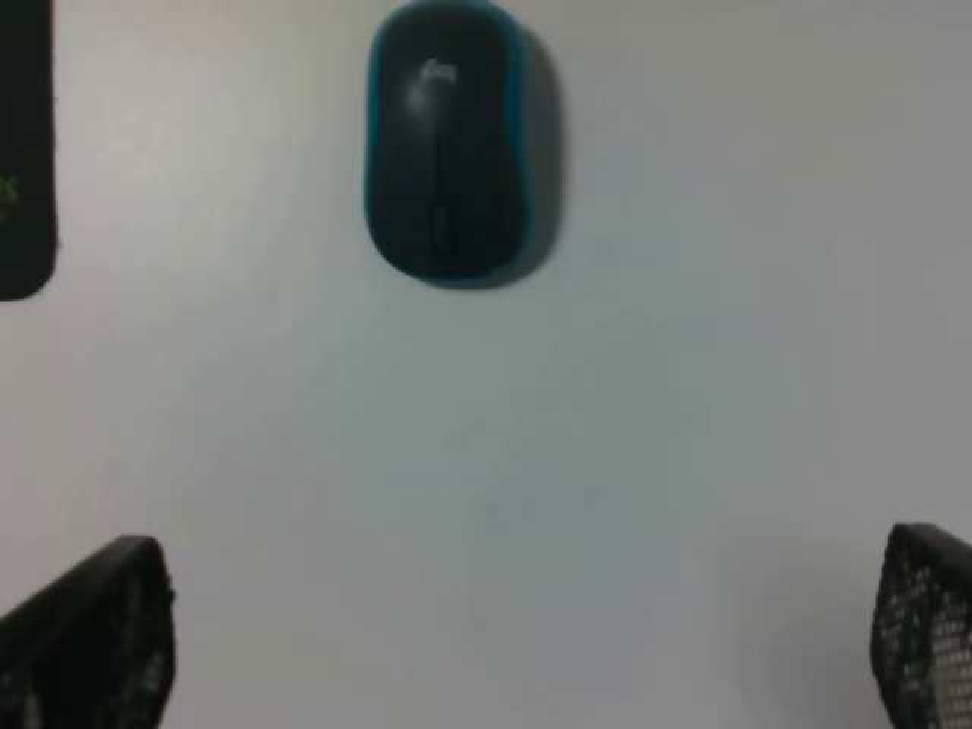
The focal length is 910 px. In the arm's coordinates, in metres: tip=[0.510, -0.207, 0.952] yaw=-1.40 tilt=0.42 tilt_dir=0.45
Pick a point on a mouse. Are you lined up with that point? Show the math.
Mouse: at (444, 145)
Spot straight below the gripper: (565, 460)
Gap right in the image ≈ -0.037 m
Gap up in the image ≈ 0.104 m
Image right, in the arm's axes = (cos(yaw), sin(yaw)) = (cos(-1.40), sin(-1.40)) = (0.170, -0.985)
Image up, in the arm's axes = (-sin(yaw), cos(yaw)) = (0.985, 0.170)
Move = gap right * image right + gap up * image up = -0.037 * (0.170, -0.985) + 0.104 * (0.985, 0.170) = (0.096, 0.054) m
Goal = tip + move = (0.510, -0.207) + (0.096, 0.054) = (0.606, -0.153) m
Length of the move = sqrt(0.096^2 + 0.054^2) = 0.110 m
Lined up (within 0.02 m)? 0.110 >= 0.02, so no
